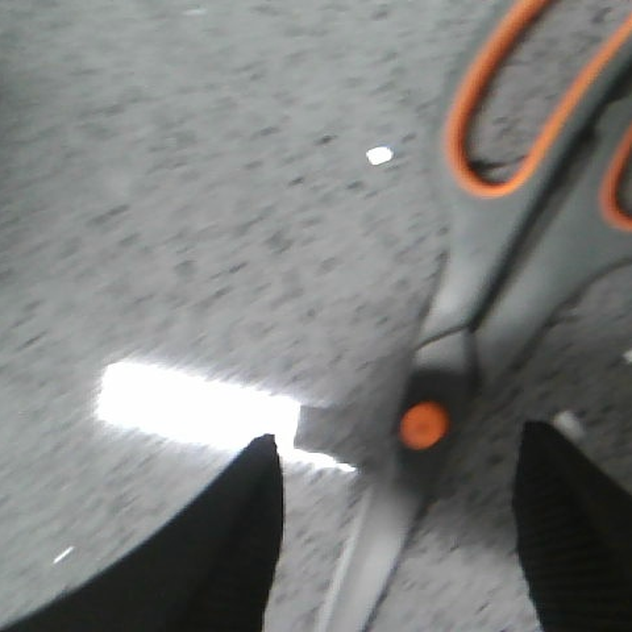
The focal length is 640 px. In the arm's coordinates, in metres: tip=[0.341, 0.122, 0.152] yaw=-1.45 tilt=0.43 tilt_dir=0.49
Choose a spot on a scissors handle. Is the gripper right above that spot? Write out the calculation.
Scissors handle: at (591, 236)
Going straight down, the gripper lands at: (430, 440)
Gap right in the image: about 0.039 m
Gap up in the image: about 0.047 m
Image right, in the arm's axes = (cos(yaw), sin(yaw)) = (cos(-1.45), sin(-1.45)) = (0.121, -0.993)
Image up, in the arm's axes = (-sin(yaw), cos(yaw)) = (0.993, 0.121)
Move = gap right * image right + gap up * image up = 0.039 * (0.121, -0.993) + 0.047 * (0.993, 0.121) = (0.051, -0.033) m
Goal = tip + move = (0.341, 0.122) + (0.051, -0.033) = (0.392, 0.089) m
Length of the move = sqrt(0.051^2 + (-0.033)^2) = 0.061 m
Lined up (within 0.02 m)? 0.061 >= 0.02, so no
